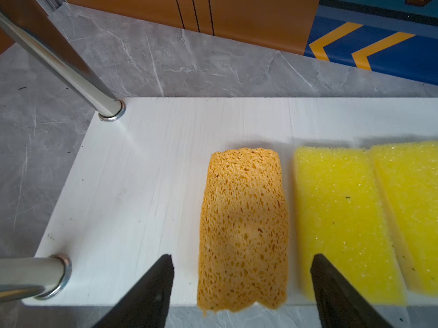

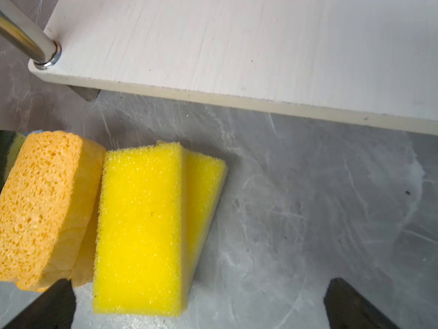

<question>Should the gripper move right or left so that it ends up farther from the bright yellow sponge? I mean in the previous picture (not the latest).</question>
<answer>left</answer>
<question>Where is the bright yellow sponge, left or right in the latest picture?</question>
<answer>left</answer>
